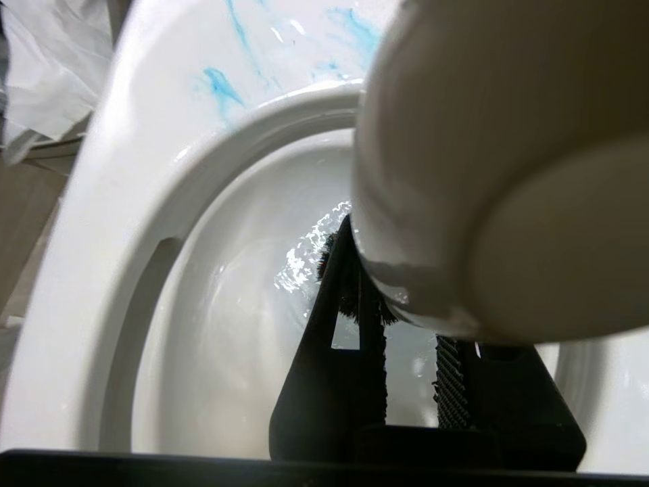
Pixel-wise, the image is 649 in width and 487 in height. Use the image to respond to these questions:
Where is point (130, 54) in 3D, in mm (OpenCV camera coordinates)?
(-110, -107, 256)

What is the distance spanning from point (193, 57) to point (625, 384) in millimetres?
306

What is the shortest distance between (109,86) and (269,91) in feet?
0.301

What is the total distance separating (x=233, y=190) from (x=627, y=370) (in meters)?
0.270

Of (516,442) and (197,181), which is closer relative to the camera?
(516,442)

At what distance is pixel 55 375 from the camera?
0.829ft

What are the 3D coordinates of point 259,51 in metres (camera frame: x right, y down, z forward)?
(-0.036, -0.108, 0.248)

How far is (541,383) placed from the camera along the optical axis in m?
0.079

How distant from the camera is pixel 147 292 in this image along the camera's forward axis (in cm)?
28.9

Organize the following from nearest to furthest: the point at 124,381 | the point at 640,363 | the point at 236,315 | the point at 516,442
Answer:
the point at 516,442, the point at 640,363, the point at 124,381, the point at 236,315

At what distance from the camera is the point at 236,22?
250 mm

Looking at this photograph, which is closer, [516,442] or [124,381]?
[516,442]

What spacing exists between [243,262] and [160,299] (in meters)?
0.075

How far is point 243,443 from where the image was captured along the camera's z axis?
36.8 cm

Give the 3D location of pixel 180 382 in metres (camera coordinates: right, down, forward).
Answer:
(-0.108, 0.105, 0.339)

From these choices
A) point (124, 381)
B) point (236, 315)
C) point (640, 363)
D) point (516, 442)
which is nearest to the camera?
point (516, 442)

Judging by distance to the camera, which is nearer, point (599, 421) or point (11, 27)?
point (599, 421)

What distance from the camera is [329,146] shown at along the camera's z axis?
0.312 metres

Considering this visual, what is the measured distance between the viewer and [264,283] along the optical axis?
1.243ft

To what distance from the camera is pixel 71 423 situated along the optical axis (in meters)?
0.252

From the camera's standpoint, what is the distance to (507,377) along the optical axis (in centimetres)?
8.1

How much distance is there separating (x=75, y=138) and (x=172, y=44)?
18.4cm
